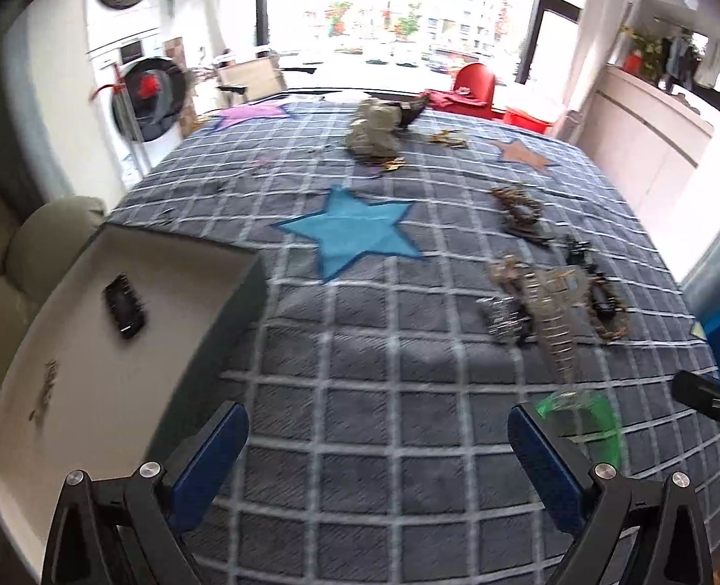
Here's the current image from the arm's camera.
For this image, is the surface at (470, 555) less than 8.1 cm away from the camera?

No.

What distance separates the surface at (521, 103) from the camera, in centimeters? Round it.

147

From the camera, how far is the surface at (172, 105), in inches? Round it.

52

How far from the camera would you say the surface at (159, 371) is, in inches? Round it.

7

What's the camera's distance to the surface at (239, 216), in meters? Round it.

0.28

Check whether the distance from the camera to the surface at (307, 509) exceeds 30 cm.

No.

